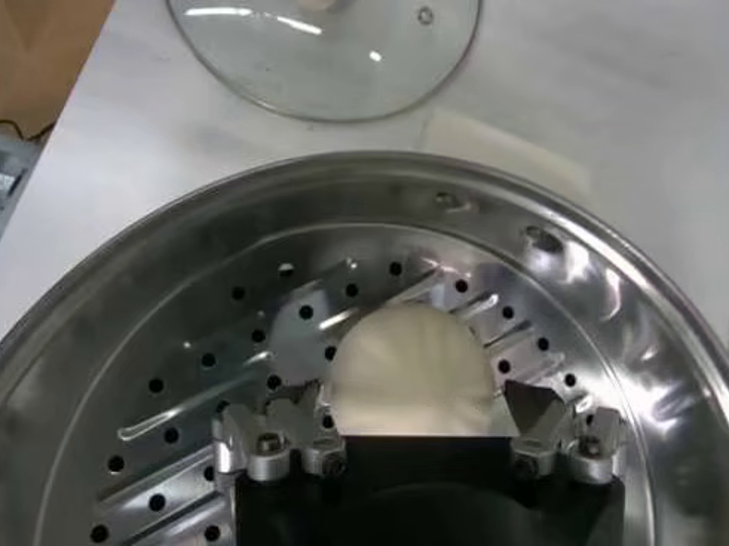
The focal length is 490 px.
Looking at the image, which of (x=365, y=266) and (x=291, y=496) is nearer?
(x=291, y=496)

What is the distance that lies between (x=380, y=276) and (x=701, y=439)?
0.501ft

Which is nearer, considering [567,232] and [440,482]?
[440,482]

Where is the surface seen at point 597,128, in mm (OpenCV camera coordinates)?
(215, -133, 442)

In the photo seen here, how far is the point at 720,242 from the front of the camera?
0.438 metres

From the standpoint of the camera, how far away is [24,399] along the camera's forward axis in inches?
6.97

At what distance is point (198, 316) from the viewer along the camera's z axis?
255 mm

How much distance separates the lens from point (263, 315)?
253mm

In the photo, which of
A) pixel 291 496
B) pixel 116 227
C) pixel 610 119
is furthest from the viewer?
pixel 610 119

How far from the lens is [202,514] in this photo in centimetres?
24.4

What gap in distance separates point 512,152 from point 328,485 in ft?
1.172

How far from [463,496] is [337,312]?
0.389 feet

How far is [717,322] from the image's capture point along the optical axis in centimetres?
42.1

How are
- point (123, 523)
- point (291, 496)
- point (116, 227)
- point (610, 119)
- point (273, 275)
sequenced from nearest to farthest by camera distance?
point (291, 496)
point (123, 523)
point (273, 275)
point (116, 227)
point (610, 119)

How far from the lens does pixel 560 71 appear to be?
1.472 ft

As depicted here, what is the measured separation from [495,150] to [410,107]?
8.2 centimetres

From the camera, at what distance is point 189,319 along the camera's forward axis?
0.254 m

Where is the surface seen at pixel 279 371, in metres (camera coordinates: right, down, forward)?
(-0.043, 0.050, 0.252)

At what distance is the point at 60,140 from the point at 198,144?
10.3cm

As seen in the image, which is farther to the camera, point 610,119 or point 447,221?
point 610,119

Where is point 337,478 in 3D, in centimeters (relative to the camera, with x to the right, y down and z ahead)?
(-0.8, 6.2, 14.7)

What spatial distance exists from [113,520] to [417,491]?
5.74 inches

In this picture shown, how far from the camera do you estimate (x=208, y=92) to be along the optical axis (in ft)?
1.357
